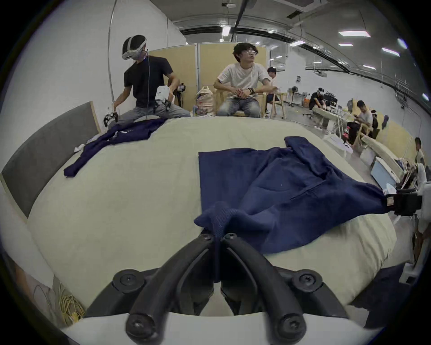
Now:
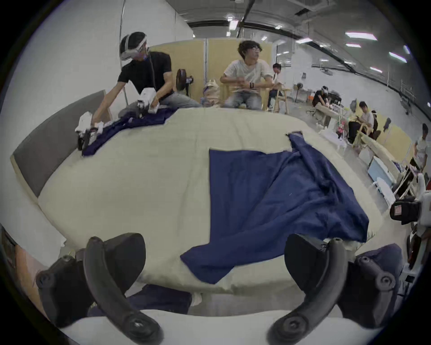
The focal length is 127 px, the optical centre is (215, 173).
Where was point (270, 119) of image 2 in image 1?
[271, 126]
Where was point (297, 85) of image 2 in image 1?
[292, 88]
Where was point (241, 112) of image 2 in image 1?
[236, 119]
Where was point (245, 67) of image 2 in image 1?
[240, 71]
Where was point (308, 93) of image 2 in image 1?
[303, 96]
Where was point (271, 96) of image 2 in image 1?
[267, 101]
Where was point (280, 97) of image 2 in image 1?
[276, 102]
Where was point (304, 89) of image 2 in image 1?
[299, 93]
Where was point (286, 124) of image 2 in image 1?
[288, 131]
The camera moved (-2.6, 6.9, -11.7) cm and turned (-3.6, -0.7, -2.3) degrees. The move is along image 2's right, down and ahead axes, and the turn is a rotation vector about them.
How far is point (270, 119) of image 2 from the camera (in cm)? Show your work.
Match in image 1: (271, 126)
Lens distortion: too large to triangulate
Depth ≈ 87.8 cm
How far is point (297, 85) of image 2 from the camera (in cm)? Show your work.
Match in image 1: (292, 88)
Lens distortion: too large to triangulate
Depth ≈ 486.7 cm
